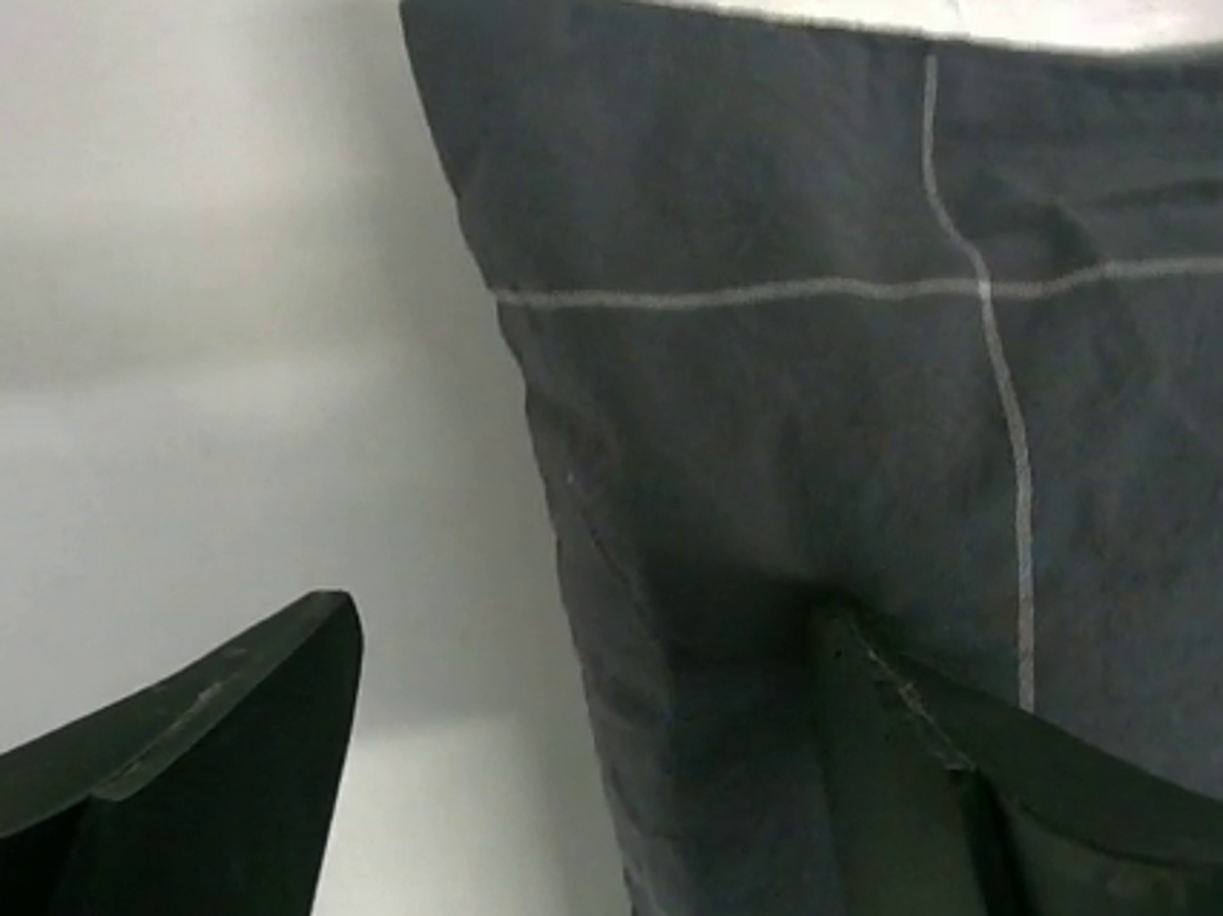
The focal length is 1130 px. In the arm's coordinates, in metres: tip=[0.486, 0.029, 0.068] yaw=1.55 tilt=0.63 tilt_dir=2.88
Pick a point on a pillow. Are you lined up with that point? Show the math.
Pillow: pixel (1115, 368)
Going straight down, the gripper lands at: (569, 592)
Offset right in the image ~ 0.081 m
Offset up in the image ~ 0.028 m
Image right, in the arm's axes = (cos(yaw), sin(yaw)) = (cos(1.55), sin(1.55)) = (0.021, 1.000)
Image up, in the arm's axes = (-sin(yaw), cos(yaw)) = (-1.000, 0.021)
Move = offset right * image right + offset up * image up = 0.081 * (0.021, 1.000) + 0.028 * (-1.000, 0.021) = (-0.026, 0.082) m
Goal = tip + move = (0.486, 0.029) + (-0.026, 0.082) = (0.460, 0.111) m
Length of the move = sqrt((-0.026)**2 + 0.082**2) = 0.086 m
Lined up (within 0.02 m)? 0.086 >= 0.02, so no
